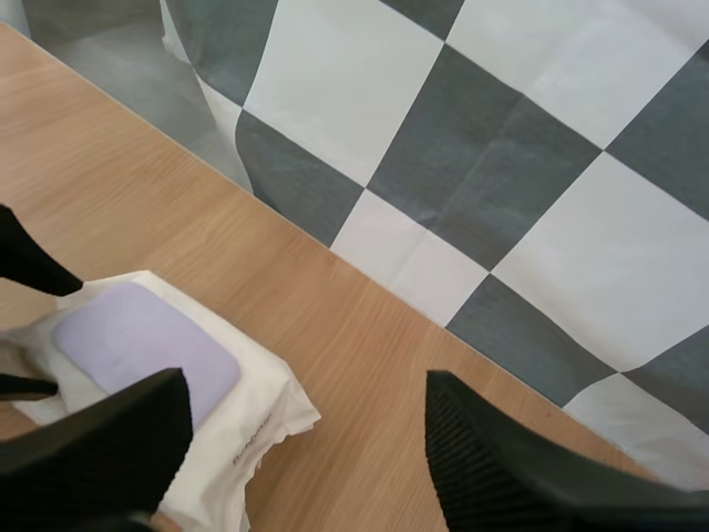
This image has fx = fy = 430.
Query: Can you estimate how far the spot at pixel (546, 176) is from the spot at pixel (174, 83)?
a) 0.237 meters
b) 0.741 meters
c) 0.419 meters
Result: c
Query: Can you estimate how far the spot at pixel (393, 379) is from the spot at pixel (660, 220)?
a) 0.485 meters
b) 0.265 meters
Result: b
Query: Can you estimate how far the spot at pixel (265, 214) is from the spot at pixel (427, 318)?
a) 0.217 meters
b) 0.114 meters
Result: a
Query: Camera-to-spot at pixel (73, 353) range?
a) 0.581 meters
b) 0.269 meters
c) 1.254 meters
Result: b
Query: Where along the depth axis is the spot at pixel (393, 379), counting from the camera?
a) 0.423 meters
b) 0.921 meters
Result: a
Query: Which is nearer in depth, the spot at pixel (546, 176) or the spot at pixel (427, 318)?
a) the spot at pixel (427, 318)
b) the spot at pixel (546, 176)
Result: b
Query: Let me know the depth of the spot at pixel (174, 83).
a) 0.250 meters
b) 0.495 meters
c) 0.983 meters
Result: b
